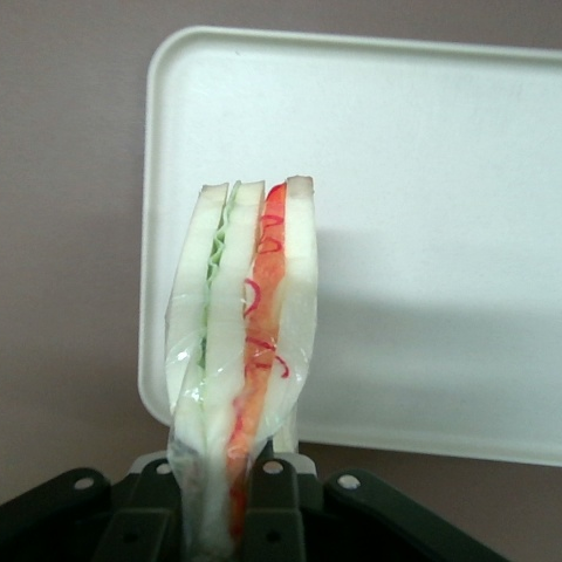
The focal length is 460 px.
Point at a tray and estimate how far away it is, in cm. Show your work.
Position in the image: (451, 234)
Opposite edges: (380, 448), (408, 42)
Apparent size = √((408 - 380)² + (448 - 42)²) = 407 px
True size ≈ 27.3 cm
Depth = focal length · true size / apparent size = 460 · 27.3 / 407 = 30.9 cm
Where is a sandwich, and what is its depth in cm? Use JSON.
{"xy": [240, 350], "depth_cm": 14.2}
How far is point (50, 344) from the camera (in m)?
0.332
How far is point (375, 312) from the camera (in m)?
0.312
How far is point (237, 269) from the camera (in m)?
0.161
